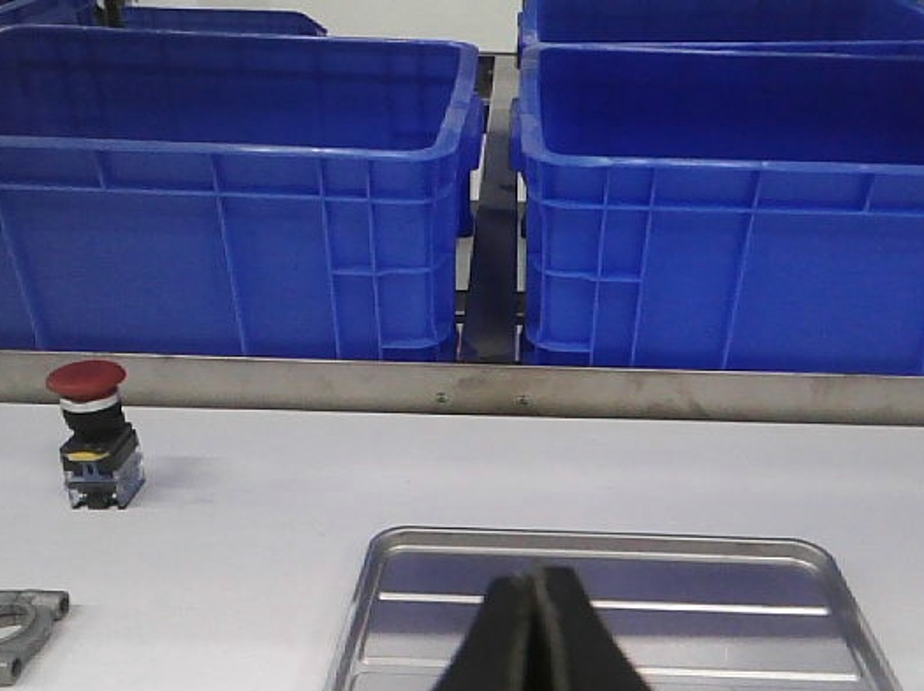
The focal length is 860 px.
Right or left: which way to slide the gripper toward the tray at pixel (x=717, y=642)? right
how far till the fingertips are even with the tray at pixel (x=717, y=642)
Report lengths in centimeters. 23.4cm
What's the image-vertical offset of the tray at pixel (x=717, y=642) from the gripper's line in the wrist camera? Report lengths in centimeters. down: 16.9cm
